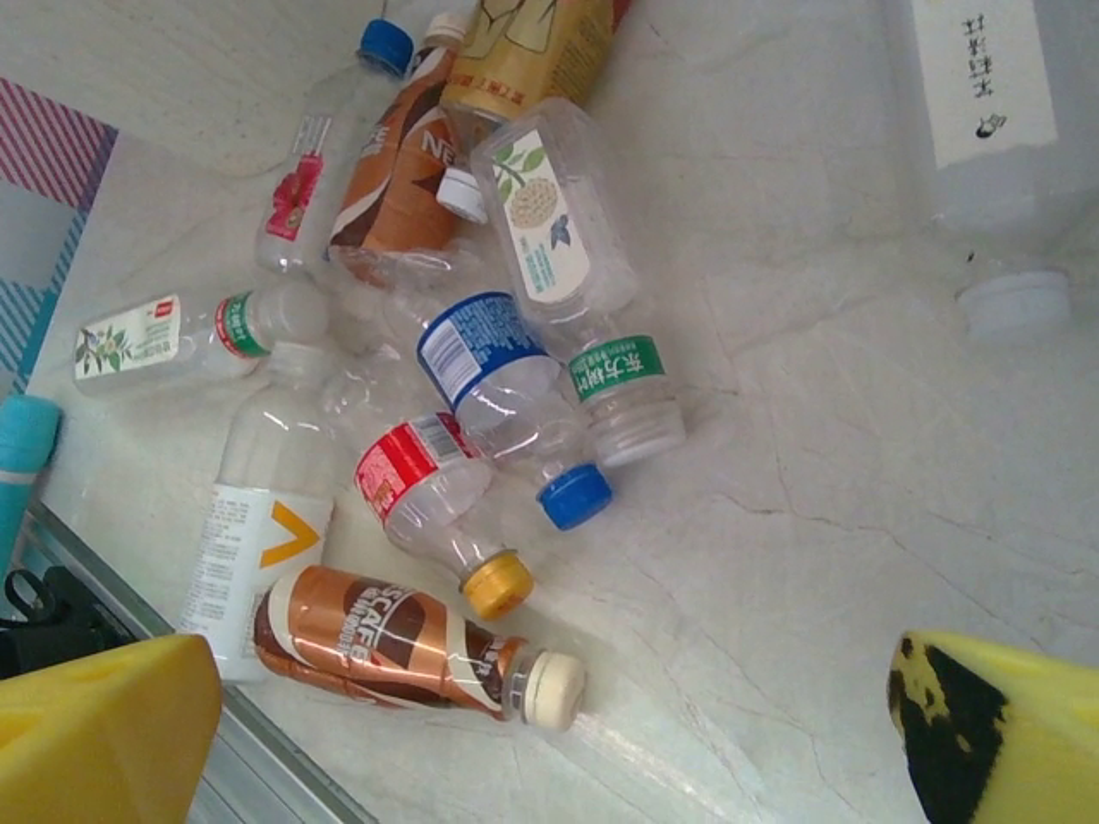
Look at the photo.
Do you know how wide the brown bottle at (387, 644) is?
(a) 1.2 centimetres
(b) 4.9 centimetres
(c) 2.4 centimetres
b
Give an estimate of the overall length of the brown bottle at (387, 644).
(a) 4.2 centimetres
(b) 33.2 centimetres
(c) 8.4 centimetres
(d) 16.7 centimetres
d
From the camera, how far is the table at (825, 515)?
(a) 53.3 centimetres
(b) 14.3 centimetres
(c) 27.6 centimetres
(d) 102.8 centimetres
c
